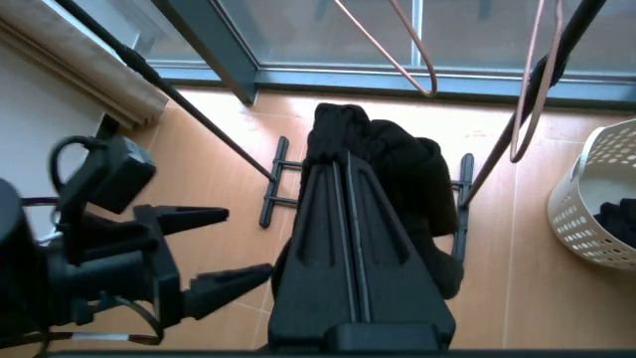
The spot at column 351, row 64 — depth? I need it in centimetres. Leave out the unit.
140.4
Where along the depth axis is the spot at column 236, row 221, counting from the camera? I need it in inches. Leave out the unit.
54.6
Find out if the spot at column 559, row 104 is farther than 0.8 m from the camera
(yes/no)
Yes
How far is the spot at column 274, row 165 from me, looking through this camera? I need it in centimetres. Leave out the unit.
138.7
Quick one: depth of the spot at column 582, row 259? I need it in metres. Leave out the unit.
1.025
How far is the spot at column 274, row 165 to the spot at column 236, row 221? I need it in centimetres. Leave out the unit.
29.3
